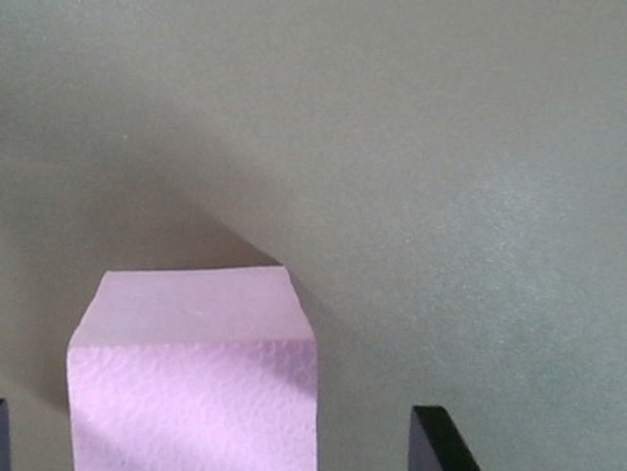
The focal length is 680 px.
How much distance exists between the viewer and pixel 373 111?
0.217 metres

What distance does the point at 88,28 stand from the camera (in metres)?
0.199

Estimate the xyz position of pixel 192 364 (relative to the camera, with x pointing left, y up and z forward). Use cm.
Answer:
(2.8, -3.0, 15.9)

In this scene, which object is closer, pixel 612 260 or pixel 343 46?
pixel 343 46

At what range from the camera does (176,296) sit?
19.3cm

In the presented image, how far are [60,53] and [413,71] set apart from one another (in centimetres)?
11.0

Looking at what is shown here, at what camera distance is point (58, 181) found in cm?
20.7

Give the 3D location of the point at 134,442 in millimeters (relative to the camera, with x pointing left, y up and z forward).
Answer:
(42, -48, 160)

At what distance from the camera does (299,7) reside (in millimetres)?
207

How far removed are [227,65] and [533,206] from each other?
110 mm

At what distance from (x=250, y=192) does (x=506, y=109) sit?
8.7 centimetres

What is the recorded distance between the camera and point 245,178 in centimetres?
21.6

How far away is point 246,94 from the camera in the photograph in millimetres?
210

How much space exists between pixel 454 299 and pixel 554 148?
0.059 meters

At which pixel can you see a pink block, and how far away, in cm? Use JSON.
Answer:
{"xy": [197, 447], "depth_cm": 16.2}

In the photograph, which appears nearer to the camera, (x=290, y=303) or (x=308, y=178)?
(x=290, y=303)

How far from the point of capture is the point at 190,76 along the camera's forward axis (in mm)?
206

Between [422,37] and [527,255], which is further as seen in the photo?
[527,255]
